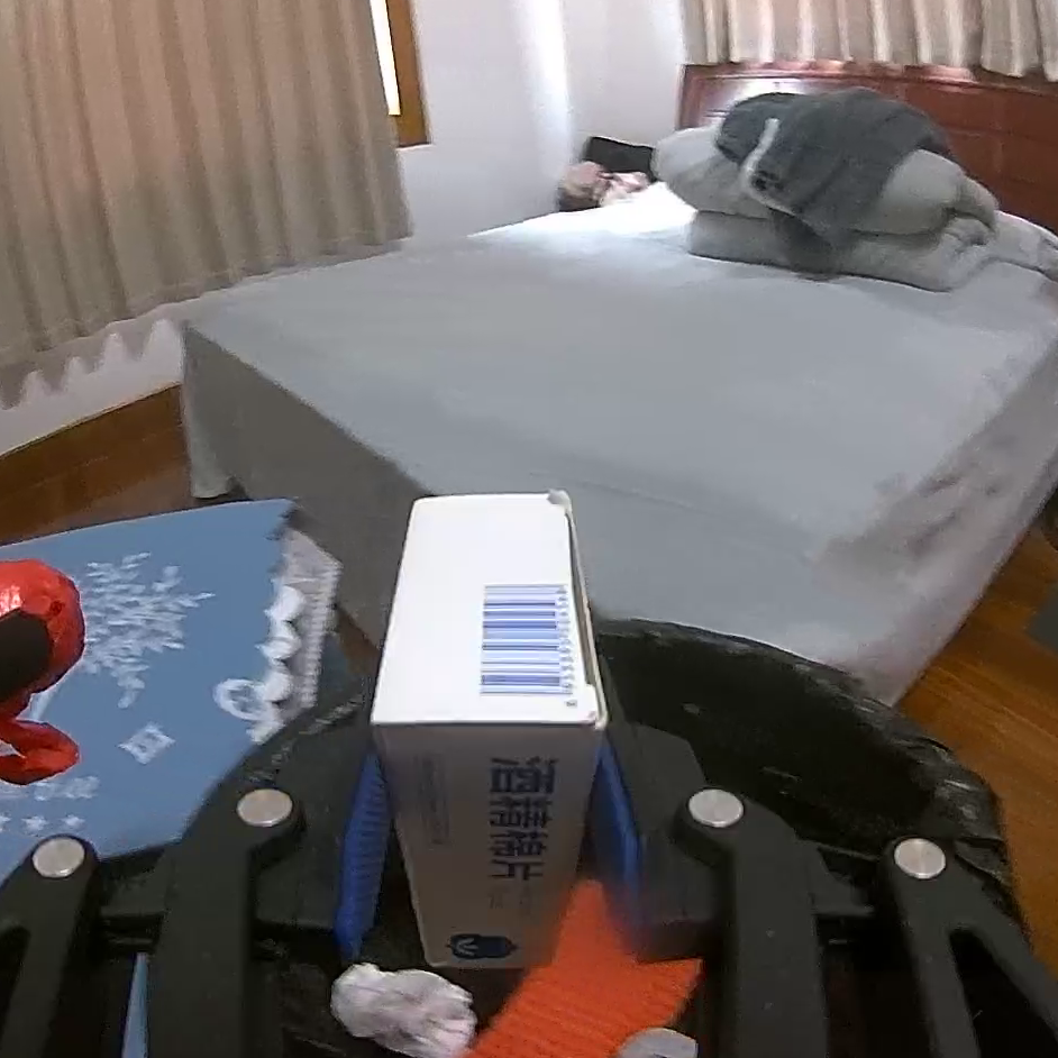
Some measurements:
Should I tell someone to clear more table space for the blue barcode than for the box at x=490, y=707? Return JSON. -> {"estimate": "no"}
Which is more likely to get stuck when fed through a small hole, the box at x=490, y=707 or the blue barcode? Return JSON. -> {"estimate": "the box"}
